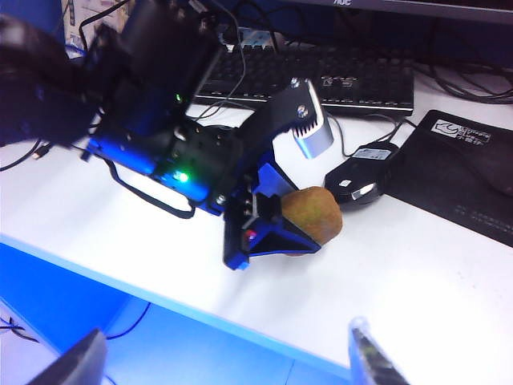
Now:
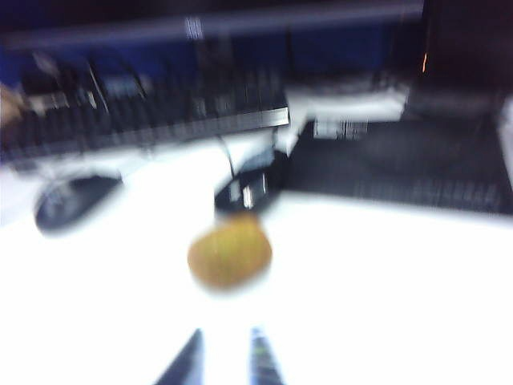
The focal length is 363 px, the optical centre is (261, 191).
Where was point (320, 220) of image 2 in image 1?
[414, 221]
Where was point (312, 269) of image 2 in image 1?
[395, 264]
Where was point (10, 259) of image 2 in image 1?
[157, 183]
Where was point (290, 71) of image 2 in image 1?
[425, 54]
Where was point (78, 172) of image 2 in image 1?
[211, 119]
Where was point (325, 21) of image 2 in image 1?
[478, 19]
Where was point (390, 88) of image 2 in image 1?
out of view
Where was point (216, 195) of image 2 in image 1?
[326, 174]
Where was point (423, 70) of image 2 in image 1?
out of view
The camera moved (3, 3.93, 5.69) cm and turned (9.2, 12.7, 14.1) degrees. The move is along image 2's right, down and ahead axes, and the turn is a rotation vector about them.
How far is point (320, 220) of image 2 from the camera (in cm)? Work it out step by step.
In image 1: (414, 221)
Lens distortion: small
Without the rotation = (414, 221) rotated by (-9.2, -12.7, -14.1) degrees = (338, 249)
Parallax in y = 249 − 220 = 29 px
Pixels from centre = 249 − 191 = 58 px
Depth = (focal length × move down − pixels from centre × move ahead) / parallax = (363 × 3.93 − 58 × 5.69) / 29 = (1426.59 − 330.02) / 29 = 1096.57 / 29 = 37.8 cm
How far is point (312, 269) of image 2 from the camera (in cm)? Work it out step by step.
In image 1: (395, 264)
Lens distortion: small
Without the rotation = (395, 264) rotated by (-9.2, -12.7, -14.1) degrees = (333, 295)
Parallax in y = 295 − 269 = 26 px
Pixels from centre = 295 − 191 = 104 px
Depth = (focal length × move down − pixels from centre × move ahead) / parallax = (363 × 3.93 − 104 × 5.69) / 26 = (1426.59 − 591.76) / 26 = 834.83 / 26 = 32.1 cm
